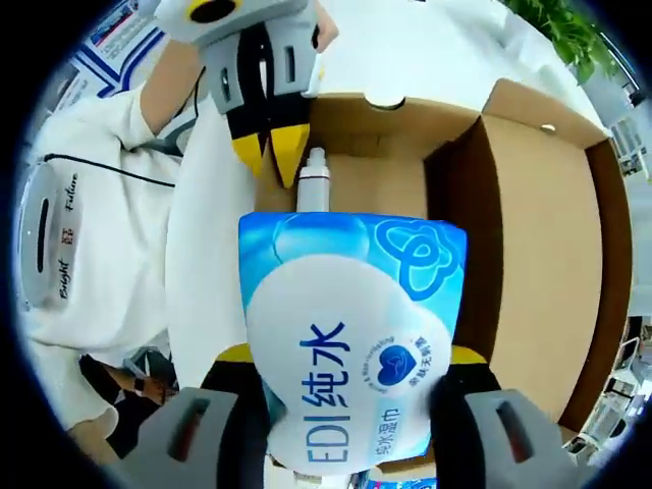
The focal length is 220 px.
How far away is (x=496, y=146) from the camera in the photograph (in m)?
0.095

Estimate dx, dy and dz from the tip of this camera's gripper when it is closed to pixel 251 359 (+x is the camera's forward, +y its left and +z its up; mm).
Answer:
(-49, 51, 8)

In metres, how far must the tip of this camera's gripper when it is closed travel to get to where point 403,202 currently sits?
0.115

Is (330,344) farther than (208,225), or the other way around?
(208,225)

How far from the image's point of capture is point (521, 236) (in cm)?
9.1

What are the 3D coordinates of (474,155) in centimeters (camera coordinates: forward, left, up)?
(11.8, -9.2, 6.5)

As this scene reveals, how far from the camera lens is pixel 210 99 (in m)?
0.238

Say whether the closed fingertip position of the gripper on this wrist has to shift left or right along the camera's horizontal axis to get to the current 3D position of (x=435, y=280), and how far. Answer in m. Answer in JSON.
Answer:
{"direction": "right", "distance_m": 0.023}

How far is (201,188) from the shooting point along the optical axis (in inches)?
8.35

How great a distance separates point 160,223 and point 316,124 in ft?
0.786

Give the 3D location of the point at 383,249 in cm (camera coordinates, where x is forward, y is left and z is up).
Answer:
(7.4, -1.5, 0.0)

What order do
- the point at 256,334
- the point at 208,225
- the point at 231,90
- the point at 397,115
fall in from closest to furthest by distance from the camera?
the point at 256,334
the point at 231,90
the point at 397,115
the point at 208,225

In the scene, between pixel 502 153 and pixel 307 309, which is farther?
pixel 502 153

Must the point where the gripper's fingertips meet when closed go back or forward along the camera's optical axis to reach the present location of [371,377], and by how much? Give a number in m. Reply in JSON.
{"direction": "back", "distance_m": 0.066}

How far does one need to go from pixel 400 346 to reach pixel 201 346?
23.1cm

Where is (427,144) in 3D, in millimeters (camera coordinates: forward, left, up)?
(144, -67, 82)

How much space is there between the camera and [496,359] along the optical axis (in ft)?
0.283

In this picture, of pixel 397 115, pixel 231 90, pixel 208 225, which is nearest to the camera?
pixel 231 90

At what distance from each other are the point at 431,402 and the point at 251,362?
0.251 ft

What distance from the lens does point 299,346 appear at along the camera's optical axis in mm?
61

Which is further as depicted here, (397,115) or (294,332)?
(397,115)

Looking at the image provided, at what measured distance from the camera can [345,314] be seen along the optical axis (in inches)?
2.54

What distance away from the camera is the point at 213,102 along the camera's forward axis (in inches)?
9.31

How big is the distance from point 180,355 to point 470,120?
14.53 inches

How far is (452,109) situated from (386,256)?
0.354 ft

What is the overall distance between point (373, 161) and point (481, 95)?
0.235 metres

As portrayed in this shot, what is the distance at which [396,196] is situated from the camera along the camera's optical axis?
0.176m
